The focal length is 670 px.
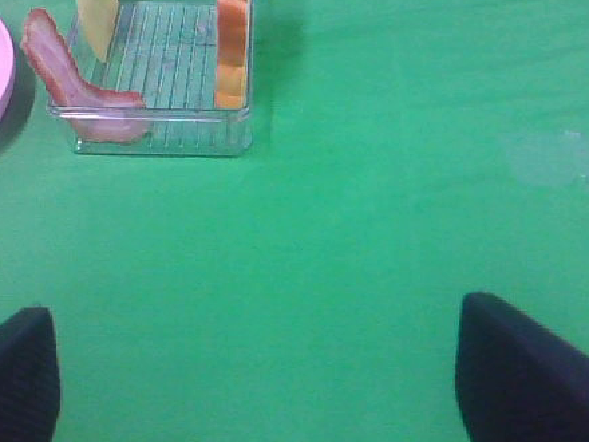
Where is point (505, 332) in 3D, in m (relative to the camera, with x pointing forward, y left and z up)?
(0.105, -0.031, -0.017)

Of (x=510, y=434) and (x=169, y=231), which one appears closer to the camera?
(x=510, y=434)

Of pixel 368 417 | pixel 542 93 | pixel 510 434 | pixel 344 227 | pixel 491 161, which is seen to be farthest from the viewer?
pixel 542 93

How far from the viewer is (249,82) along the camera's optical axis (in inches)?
18.60

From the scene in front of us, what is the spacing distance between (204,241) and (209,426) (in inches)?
4.54

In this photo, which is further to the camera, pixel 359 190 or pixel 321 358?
pixel 359 190

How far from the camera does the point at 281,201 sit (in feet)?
1.46

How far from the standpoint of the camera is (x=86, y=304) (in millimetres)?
393

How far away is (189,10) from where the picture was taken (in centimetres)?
55.8

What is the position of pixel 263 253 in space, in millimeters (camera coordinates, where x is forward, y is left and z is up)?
(421, 20, -20)

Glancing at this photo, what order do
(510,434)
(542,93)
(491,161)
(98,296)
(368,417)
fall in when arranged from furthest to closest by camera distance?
(542,93) → (491,161) → (98,296) → (368,417) → (510,434)

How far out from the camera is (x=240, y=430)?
35.8 cm

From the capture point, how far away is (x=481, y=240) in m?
0.44

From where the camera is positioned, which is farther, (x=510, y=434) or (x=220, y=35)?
(x=220, y=35)

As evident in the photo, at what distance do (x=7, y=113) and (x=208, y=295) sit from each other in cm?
21.4

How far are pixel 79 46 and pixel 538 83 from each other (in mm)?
358

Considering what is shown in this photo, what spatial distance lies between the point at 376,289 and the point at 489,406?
0.984 feet

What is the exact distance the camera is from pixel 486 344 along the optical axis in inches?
4.36

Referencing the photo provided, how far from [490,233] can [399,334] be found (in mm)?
97

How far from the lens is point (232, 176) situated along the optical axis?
17.98 inches

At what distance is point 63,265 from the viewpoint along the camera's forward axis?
408 mm

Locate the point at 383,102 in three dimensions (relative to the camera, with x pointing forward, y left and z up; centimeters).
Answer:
(50.5, -6.7, 8.9)

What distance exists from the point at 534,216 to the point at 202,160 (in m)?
0.22
